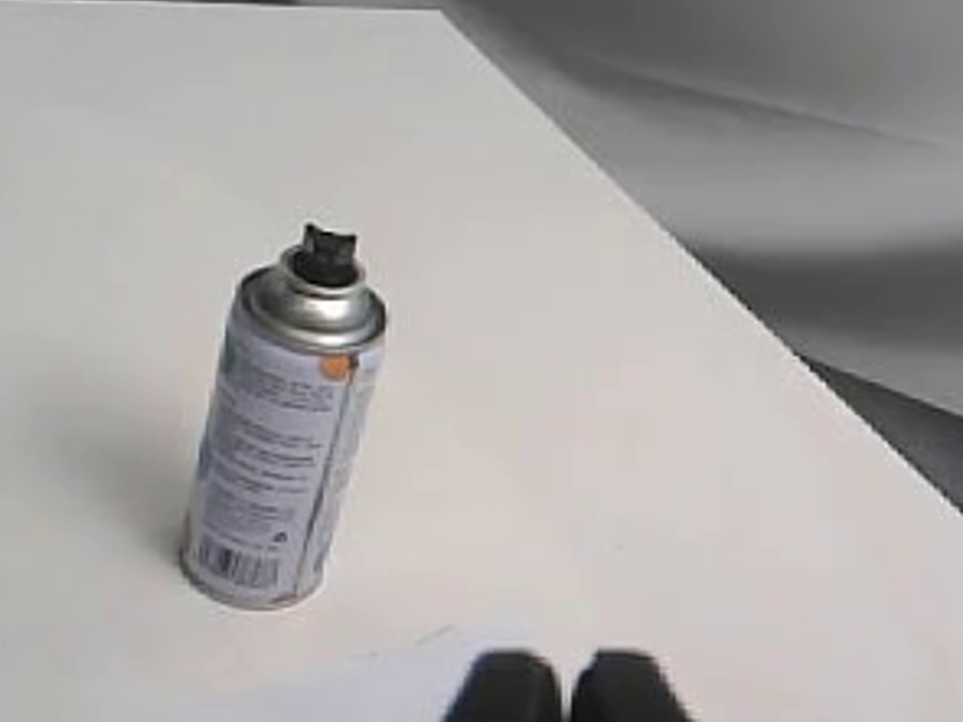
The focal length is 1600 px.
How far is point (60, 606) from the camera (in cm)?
61.5
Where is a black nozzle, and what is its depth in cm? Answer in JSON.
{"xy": [324, 256], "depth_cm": 57.8}
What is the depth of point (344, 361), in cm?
57.8
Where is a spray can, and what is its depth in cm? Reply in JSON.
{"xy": [301, 351], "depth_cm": 57.0}
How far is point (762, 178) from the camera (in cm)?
125.8
